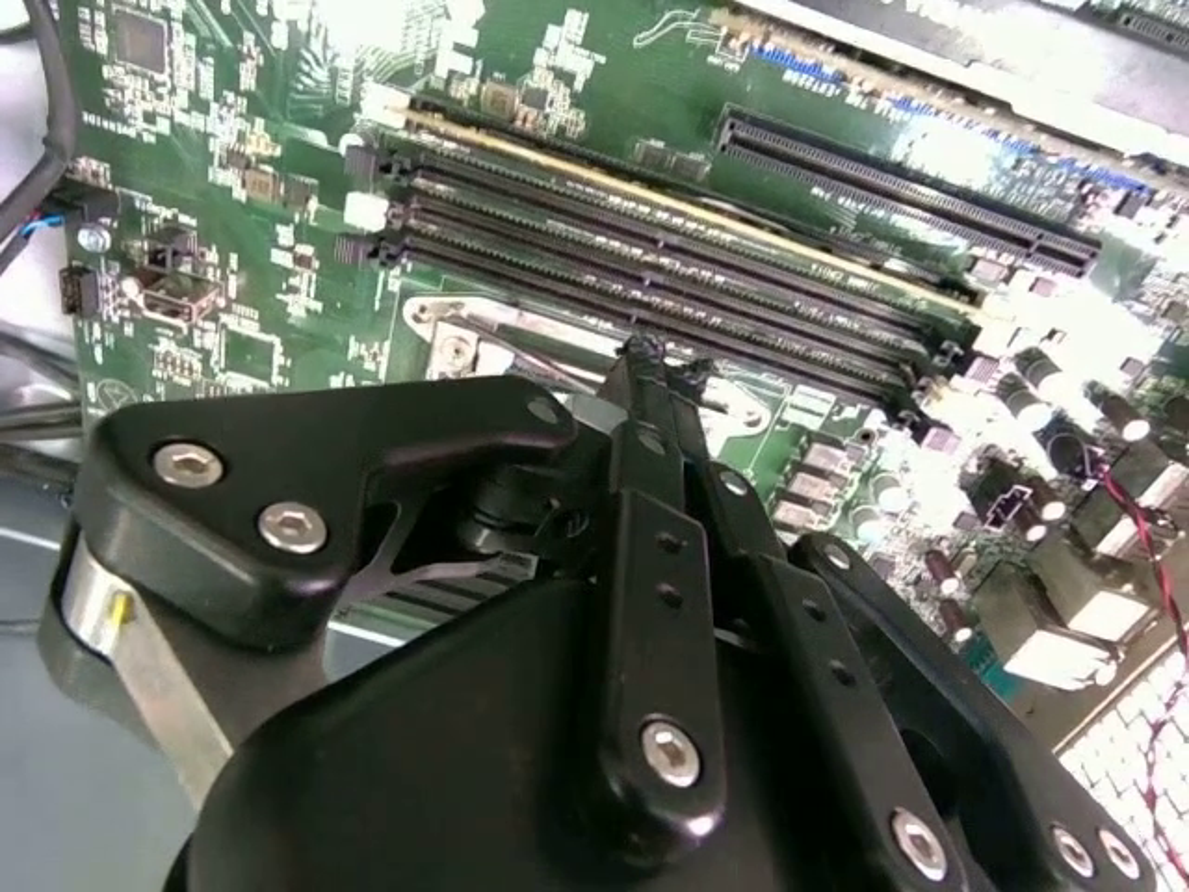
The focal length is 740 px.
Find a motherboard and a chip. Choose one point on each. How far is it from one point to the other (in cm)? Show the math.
Motherboard: at (922, 287), depth ~ 17.1 cm
Chip: at (142, 38), depth ~ 16.6 cm
Gap across the image ~ 18.8 cm
Depth gap = 17.1 - 16.6 = 0.5 cm
Distance = sqrt(gap across the image**2 + depth gap**2) = sqrt(18.8**2 + 0.5**2) = 18.8 cm
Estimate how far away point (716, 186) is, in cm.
17.2
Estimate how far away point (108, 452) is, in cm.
6.9
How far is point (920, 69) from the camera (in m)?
0.096
